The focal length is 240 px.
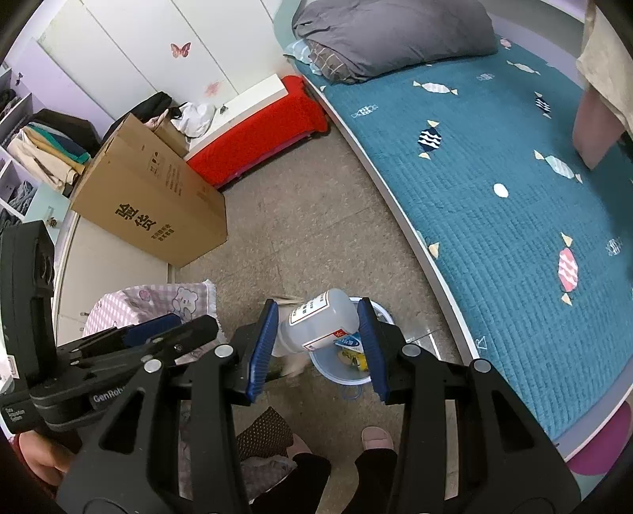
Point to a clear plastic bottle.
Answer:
[320,324]

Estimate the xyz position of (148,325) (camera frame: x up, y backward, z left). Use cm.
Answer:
(-7.0, -16.2, 14.4)

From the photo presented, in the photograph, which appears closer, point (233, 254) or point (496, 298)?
point (496, 298)

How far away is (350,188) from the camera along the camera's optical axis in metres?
1.145

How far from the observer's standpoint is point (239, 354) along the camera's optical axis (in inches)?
3.08

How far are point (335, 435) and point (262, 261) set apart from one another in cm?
84.8

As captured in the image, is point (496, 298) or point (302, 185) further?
point (302, 185)

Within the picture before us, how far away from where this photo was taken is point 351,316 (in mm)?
106

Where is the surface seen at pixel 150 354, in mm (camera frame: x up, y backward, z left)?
(-57, -93, 85)

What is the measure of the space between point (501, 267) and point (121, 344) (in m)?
0.591

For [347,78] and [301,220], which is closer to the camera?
[347,78]

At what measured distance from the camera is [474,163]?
50.9 centimetres

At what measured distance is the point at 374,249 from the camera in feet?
3.203

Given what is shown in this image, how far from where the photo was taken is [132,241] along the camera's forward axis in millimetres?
1042

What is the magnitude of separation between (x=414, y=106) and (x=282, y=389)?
1.152 metres

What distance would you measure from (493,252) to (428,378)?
48.3 cm

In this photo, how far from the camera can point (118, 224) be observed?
3.001 ft

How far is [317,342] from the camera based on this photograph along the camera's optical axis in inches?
4.47
